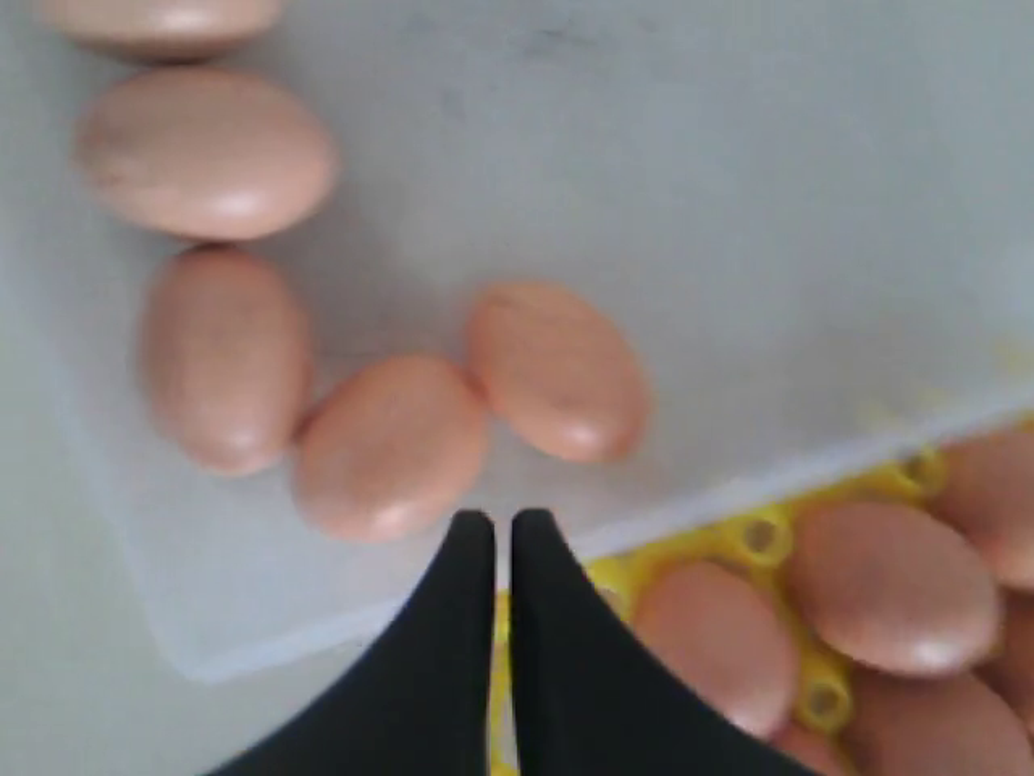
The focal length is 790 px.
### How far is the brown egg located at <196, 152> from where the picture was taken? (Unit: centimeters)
17.9

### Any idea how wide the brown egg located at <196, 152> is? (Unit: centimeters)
3.9

